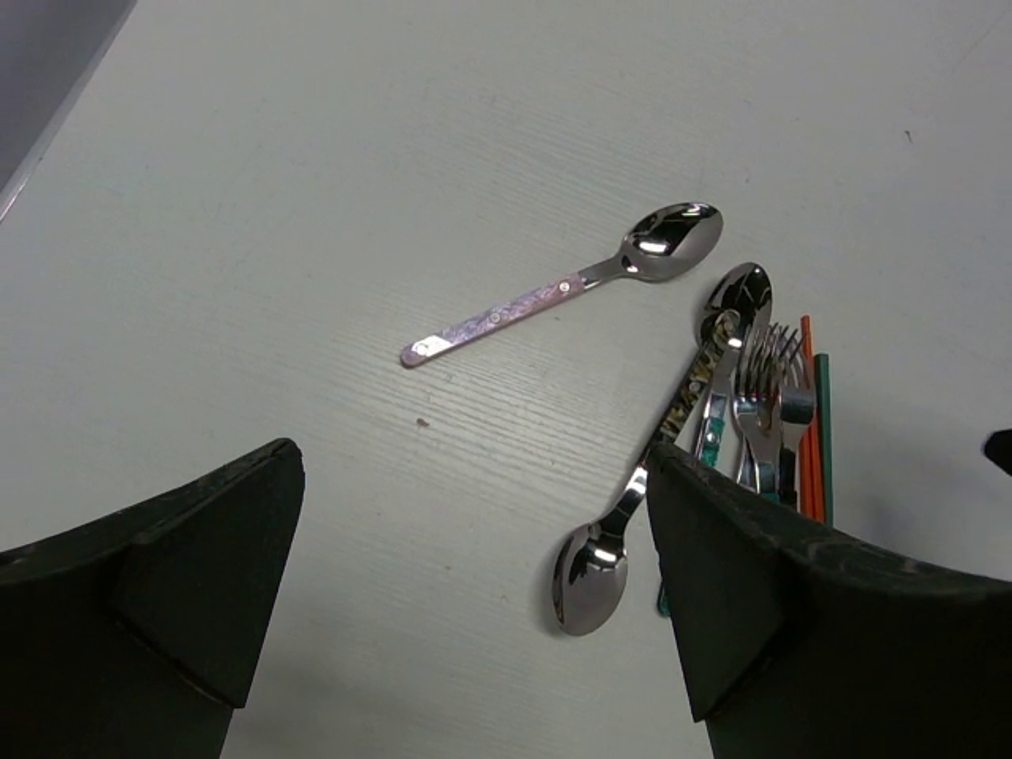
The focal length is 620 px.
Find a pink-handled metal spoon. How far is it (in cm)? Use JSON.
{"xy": [680, 233], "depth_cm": 36.2}
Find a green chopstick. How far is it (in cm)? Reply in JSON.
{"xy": [824, 396], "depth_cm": 38.5}
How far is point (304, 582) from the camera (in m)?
0.319
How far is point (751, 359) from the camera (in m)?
0.370
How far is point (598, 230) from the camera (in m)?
0.386
